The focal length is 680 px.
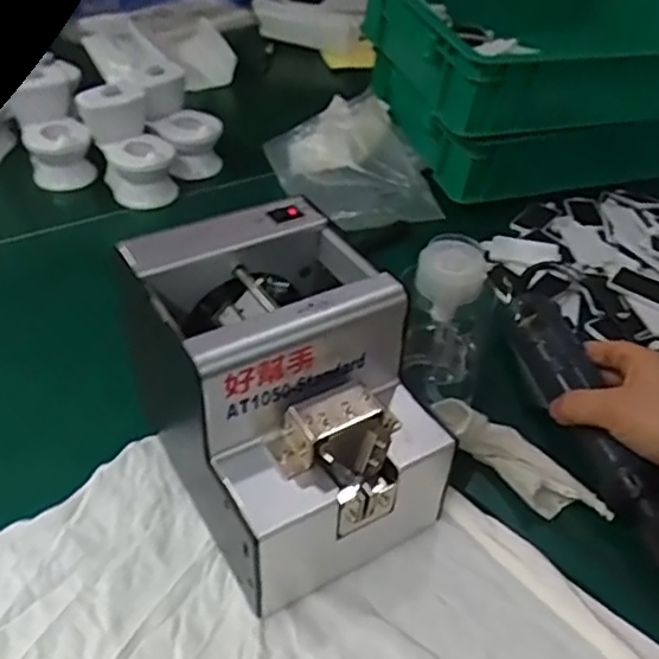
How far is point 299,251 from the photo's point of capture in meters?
0.432

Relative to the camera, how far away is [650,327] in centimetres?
57.3

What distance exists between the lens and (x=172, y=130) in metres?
0.719

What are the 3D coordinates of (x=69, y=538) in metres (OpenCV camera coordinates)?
(-0.154, 0.124, 0.407)

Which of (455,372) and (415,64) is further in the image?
(415,64)

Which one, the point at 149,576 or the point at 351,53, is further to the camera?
the point at 351,53

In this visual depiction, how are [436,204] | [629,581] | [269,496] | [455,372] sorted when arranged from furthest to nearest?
[436,204], [455,372], [629,581], [269,496]

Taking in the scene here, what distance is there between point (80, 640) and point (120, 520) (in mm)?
73

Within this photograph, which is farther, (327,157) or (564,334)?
(327,157)

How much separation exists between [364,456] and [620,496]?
177 millimetres

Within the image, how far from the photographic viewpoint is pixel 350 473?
0.356 meters

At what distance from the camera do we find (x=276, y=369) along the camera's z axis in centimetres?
34.5

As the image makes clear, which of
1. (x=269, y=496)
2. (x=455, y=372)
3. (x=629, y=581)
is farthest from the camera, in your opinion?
(x=455, y=372)

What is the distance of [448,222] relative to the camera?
0.690m

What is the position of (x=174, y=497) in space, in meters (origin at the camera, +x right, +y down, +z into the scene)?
(-0.097, 0.106, 0.431)

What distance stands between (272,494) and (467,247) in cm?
18.7

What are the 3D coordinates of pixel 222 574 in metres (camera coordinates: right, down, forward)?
(-0.061, 0.140, 0.391)

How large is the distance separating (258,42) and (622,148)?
55.1 centimetres

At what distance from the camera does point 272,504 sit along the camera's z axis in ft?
1.114

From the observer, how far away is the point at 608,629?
373 mm

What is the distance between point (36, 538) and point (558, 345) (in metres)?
0.372

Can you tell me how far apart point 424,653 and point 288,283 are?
0.227m

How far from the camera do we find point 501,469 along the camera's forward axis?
0.451 meters
